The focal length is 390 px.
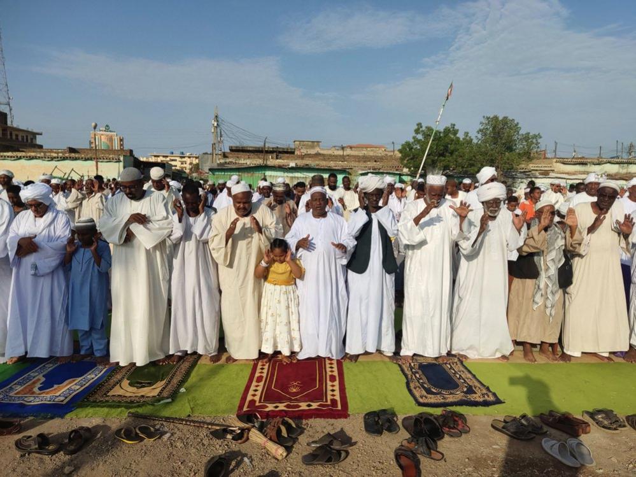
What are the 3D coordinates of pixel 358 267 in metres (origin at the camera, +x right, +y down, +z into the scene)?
(0.45, 0.33, 4.44)

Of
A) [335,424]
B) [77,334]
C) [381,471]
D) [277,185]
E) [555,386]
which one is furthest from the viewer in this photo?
[277,185]

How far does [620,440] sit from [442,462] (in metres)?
1.58

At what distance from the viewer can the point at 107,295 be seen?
4.73 m

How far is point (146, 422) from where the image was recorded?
346 centimetres

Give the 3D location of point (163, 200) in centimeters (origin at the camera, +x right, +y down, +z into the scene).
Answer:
(-174, -43, 446)

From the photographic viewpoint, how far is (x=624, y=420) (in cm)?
354

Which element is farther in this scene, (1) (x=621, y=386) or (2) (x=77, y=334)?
(2) (x=77, y=334)

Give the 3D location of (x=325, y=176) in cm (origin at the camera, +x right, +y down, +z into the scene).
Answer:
(42, -370, 2342)

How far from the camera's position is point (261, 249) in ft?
14.8

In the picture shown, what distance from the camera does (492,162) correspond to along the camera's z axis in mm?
26172

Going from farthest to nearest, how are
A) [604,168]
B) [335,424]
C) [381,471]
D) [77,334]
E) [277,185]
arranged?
1. [604,168]
2. [277,185]
3. [77,334]
4. [335,424]
5. [381,471]

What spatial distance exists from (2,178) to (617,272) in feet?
30.3

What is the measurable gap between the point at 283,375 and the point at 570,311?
349 cm

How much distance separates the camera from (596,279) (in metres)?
4.68

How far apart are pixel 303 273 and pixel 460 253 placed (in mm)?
1986

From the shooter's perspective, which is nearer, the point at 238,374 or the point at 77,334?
the point at 238,374

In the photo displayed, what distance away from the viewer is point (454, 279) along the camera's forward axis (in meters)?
5.33

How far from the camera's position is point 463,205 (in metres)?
4.30

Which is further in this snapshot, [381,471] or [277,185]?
[277,185]

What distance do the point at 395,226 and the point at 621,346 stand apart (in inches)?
121

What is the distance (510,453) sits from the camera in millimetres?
3080

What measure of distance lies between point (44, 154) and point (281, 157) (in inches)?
677
